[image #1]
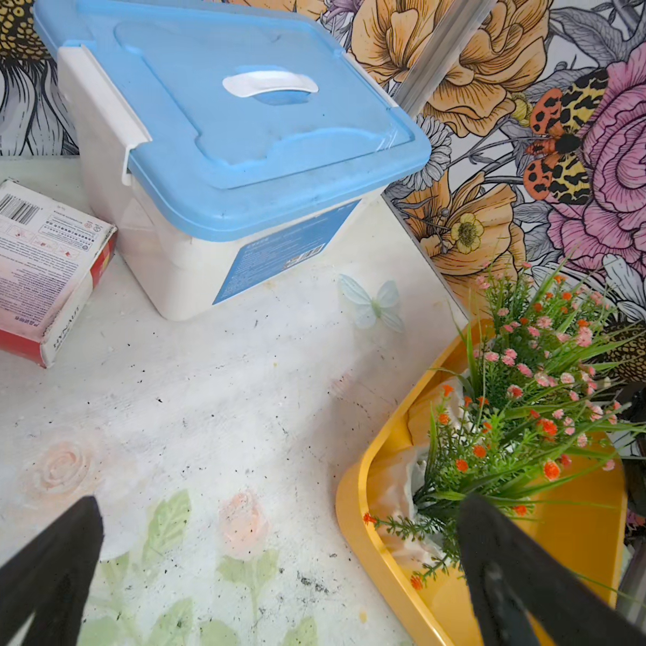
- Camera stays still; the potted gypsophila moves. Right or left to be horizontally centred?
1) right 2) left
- 2) left
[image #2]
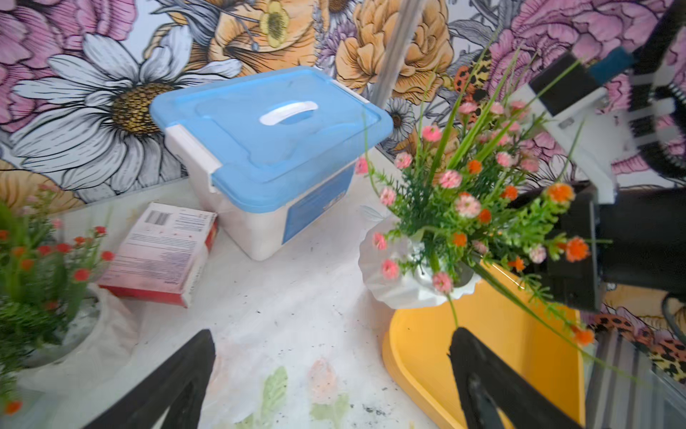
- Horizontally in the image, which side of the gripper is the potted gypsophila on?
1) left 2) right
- 1) left
